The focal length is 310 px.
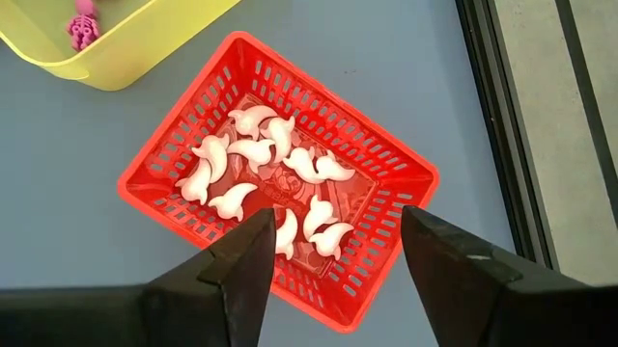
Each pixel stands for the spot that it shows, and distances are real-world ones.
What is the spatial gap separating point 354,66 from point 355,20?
39 millimetres

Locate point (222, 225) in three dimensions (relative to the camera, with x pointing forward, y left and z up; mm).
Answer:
(207, 56, -33)

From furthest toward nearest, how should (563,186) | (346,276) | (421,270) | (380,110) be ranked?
(563,186) → (380,110) → (346,276) → (421,270)

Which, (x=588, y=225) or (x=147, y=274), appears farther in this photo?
(x=588, y=225)

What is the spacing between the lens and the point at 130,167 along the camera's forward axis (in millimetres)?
163

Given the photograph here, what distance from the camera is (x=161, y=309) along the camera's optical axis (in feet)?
0.128

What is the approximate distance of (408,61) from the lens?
25.8cm

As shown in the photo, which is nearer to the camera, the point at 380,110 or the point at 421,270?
the point at 421,270

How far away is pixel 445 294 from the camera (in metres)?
0.079

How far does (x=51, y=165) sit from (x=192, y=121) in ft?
0.346

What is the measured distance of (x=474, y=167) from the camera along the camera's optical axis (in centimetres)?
26.0

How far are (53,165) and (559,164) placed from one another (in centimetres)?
124.9

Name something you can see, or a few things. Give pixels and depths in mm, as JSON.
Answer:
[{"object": "red slotted plastic basket", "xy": [280, 173], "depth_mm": 229}]

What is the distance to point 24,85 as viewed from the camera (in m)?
0.208

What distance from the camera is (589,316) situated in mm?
43

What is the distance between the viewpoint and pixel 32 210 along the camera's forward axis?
203 millimetres

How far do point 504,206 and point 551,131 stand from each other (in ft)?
3.202

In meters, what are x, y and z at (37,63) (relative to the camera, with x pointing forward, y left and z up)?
(0.151, 0.131, 0.054)
